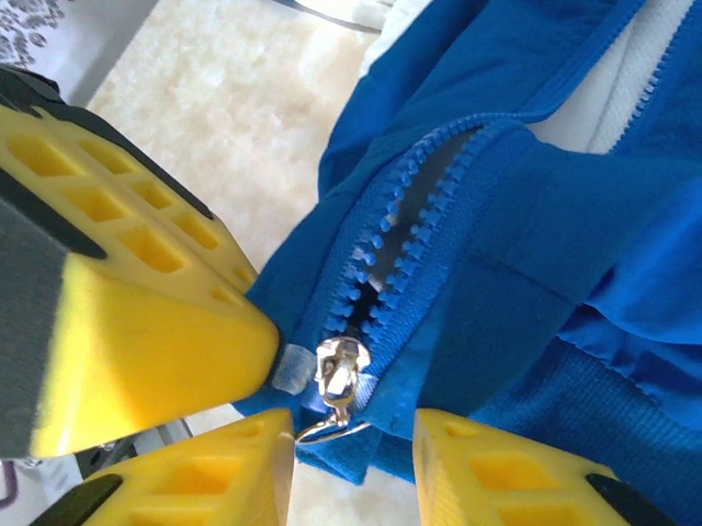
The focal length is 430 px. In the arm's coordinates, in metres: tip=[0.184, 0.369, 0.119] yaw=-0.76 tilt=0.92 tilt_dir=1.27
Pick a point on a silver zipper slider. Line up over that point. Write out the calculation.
Silver zipper slider: pixel (338, 370)
Where the gripper would land: (354, 430)
Offset right in the picture ≈ 0.005 m (measured in the arm's xy plane; from this camera angle, the point appears left of the landing spot)
Offset up in the picture ≈ 0.011 m
Picture right, in the arm's axes = (cos(yaw), sin(yaw)) = (cos(-0.76), sin(-0.76)) = (0.725, -0.689)
Picture up, in the arm's axes = (-sin(yaw), cos(yaw)) = (0.689, 0.725)
Move = offset right · picture right + offset up · picture up = 0.005 · (0.725, -0.689) + 0.011 · (0.689, 0.725) = (0.011, 0.005) m
New position = tip + move = (0.184, 0.369) + (0.011, 0.005) = (0.195, 0.374) m
Length of the move = √(0.011² + 0.005²) = 0.012 m
Lined up already (within 0.02 m)? 0.012 < 0.02, so yes
